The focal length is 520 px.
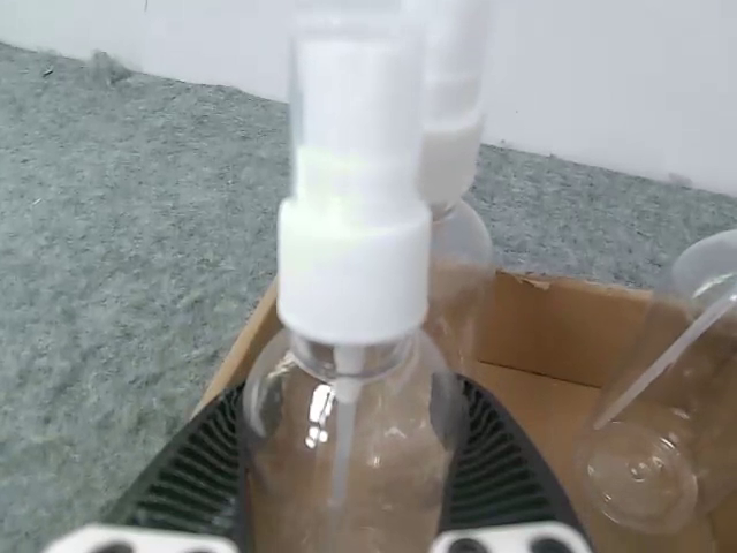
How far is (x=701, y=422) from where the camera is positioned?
0.551 feet

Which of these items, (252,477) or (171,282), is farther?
(171,282)

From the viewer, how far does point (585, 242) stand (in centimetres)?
25.8

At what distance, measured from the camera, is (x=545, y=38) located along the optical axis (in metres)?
0.275

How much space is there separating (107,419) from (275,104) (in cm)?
24.1

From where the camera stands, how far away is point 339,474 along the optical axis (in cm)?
8.8

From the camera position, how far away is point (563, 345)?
0.187 meters

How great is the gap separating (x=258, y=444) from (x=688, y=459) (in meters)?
0.152

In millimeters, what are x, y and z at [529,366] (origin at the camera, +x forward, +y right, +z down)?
(199, 57, 34)

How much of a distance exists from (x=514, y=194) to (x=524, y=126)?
0.051 m

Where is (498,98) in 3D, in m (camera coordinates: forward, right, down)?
(0.304, 0.069, -0.105)

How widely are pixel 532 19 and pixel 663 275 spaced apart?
14.7 centimetres

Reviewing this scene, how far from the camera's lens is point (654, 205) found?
0.279 meters

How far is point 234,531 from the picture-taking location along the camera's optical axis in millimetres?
74

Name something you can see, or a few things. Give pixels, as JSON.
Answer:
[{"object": "clear bottle", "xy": [346, 427]}]

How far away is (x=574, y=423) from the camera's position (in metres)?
0.187

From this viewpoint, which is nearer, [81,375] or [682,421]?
[682,421]
